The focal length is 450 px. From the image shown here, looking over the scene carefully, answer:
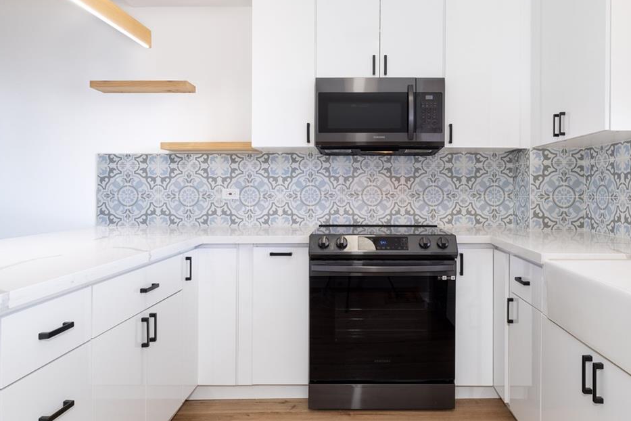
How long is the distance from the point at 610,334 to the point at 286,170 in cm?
221

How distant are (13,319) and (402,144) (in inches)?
74.8

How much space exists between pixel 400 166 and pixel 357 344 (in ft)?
3.81

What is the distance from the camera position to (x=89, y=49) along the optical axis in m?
3.12

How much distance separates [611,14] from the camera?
5.35ft

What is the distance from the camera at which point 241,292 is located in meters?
2.58

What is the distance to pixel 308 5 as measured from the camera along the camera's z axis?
2579mm

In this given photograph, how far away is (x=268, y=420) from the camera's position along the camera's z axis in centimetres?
240

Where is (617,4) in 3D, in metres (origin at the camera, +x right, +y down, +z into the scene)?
(1.21, -0.83, 1.62)

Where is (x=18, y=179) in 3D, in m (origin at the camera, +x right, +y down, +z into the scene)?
(-1.91, -0.22, 3.23)

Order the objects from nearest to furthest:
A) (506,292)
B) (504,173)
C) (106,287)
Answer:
(106,287) → (506,292) → (504,173)

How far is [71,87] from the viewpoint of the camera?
3166 millimetres

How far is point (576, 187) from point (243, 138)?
7.04ft

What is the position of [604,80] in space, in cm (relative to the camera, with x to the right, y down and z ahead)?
(117, -52, 166)

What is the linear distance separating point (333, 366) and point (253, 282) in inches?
24.5

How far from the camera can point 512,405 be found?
2.22 m

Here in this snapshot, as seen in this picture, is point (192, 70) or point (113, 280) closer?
point (113, 280)

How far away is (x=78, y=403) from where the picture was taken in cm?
156

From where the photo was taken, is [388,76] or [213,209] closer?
[388,76]

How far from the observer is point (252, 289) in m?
2.57

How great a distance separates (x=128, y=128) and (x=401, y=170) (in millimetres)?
1823

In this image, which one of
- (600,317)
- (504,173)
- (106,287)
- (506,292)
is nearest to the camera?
(600,317)

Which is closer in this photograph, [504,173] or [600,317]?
[600,317]
